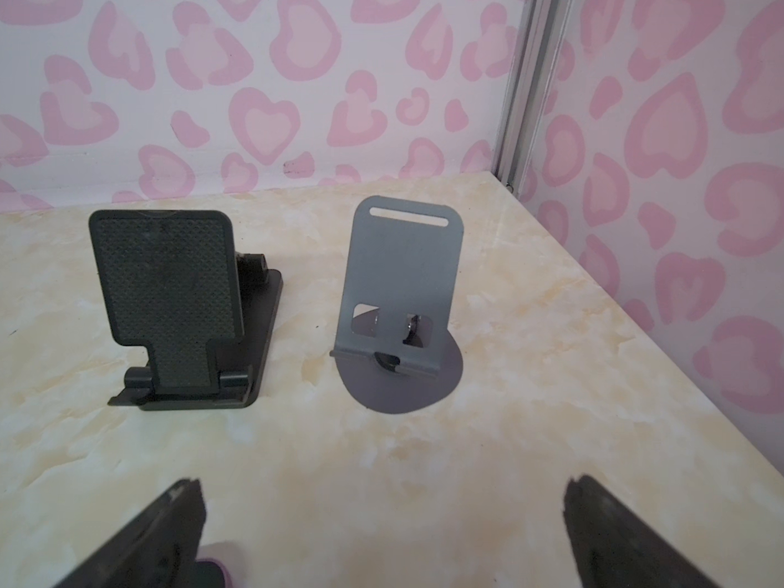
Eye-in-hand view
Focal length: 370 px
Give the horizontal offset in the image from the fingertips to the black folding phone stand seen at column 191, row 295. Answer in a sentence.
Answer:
Measured sideways from the fingers, the position of the black folding phone stand seen at column 191, row 295 is 9.7 centimeters left.
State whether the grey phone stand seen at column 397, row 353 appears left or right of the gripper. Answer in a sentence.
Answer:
With respect to the fingers, the grey phone stand seen at column 397, row 353 is located on the right.
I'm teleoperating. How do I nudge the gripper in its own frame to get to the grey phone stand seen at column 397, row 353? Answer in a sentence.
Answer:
The gripper should go 1.1 centimeters right, 3.2 centimeters down and 10.1 centimeters forward.
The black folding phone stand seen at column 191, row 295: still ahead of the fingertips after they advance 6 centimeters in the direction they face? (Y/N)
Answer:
Y
